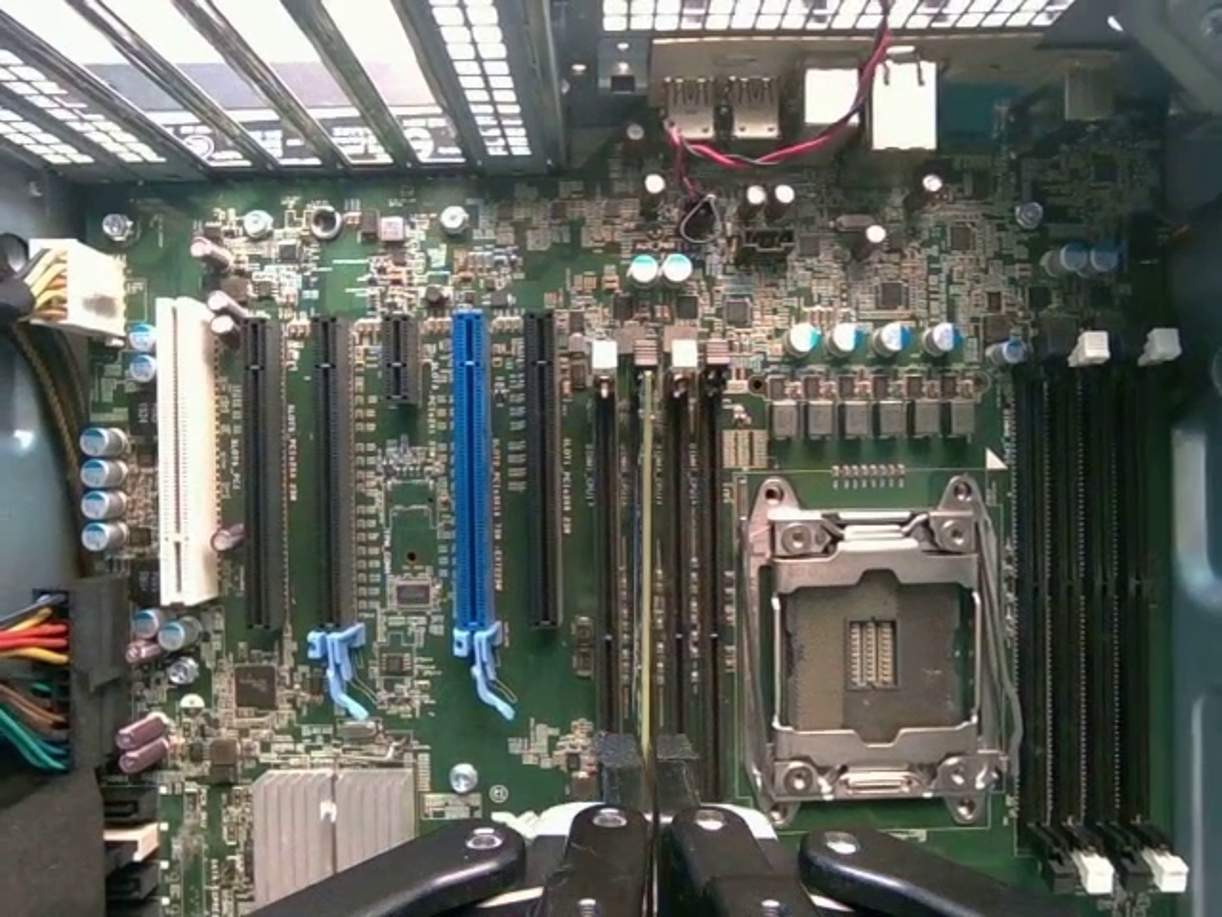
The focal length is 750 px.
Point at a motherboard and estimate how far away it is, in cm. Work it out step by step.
Pixel: (510, 472)
Opposite edges: (92, 522), (1165, 516)
Span in pixels = √((1165 - 92)² + (522 - 516)²) = 1073 px
Real span ≈ 32.0 cm
Distance = focal length · real span / span in pixels = 750 · 32.0 / 1073 = 22.4 cm
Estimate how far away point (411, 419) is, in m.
0.224
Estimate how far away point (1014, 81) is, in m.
0.208
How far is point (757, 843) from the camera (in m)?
0.094
